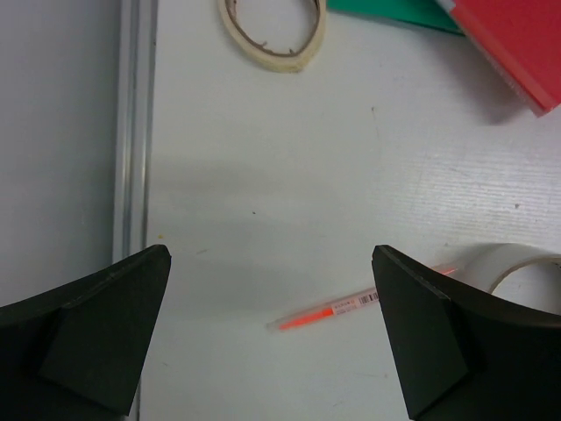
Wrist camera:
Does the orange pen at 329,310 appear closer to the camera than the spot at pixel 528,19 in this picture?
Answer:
no
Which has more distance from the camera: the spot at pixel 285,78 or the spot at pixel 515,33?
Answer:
spot at pixel 285,78
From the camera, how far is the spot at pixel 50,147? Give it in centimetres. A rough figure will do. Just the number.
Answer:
30
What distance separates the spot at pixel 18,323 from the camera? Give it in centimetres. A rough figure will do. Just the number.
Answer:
7
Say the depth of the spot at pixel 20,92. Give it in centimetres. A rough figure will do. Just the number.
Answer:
27
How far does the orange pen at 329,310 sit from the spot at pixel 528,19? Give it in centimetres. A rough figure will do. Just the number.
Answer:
23
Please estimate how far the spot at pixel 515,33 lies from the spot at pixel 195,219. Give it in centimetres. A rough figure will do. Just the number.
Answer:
25
